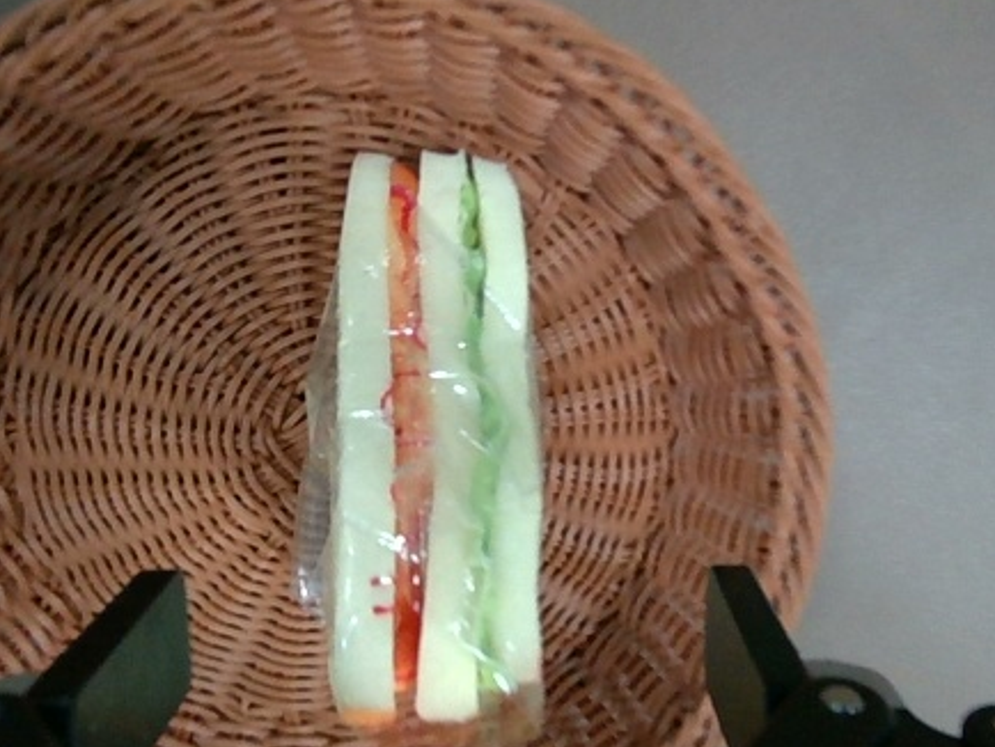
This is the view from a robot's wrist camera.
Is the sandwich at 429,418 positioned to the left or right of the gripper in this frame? left
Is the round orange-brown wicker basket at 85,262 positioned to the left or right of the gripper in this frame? left
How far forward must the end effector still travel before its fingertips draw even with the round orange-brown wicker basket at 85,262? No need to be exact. ~0.12m
